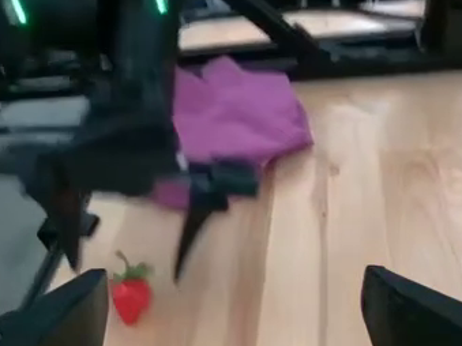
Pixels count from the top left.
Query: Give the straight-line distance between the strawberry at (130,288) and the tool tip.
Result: 23.3 centimetres
